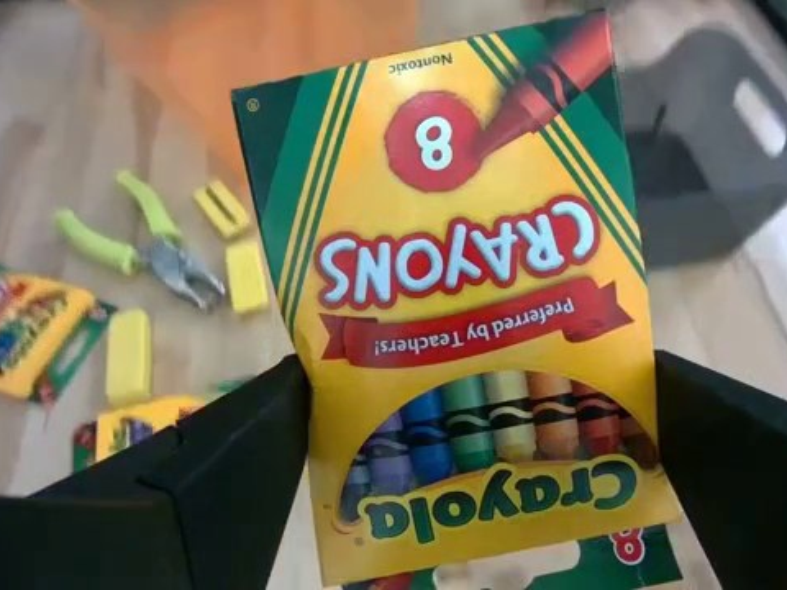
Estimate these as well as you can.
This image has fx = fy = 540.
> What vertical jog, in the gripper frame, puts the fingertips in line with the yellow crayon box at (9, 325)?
Move the gripper 7.6 centimeters down.
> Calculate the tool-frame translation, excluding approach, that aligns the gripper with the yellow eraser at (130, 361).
You'd move 19.0 centimeters left and 9.1 centimeters down.
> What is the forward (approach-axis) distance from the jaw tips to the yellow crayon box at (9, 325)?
Looks like 19.7 centimeters.
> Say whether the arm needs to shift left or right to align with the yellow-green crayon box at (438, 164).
I'm going with left.
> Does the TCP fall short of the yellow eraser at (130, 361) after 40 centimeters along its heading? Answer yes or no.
no
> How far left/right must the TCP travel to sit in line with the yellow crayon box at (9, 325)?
I'd say 27.1 centimeters left.
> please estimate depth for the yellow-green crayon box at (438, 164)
9.6 centimeters.
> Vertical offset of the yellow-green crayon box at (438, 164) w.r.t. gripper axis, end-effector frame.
4.3 centimeters up relative to the gripper axis.
